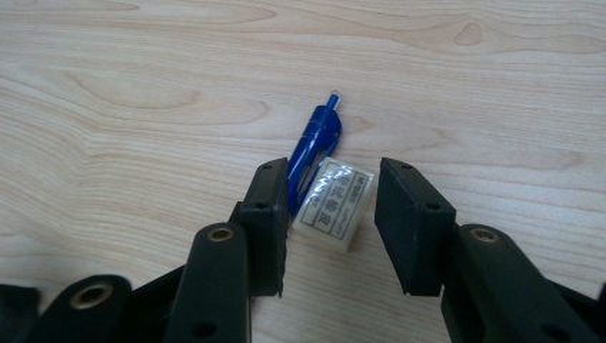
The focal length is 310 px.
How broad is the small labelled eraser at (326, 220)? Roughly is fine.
Best guess: 2 cm.
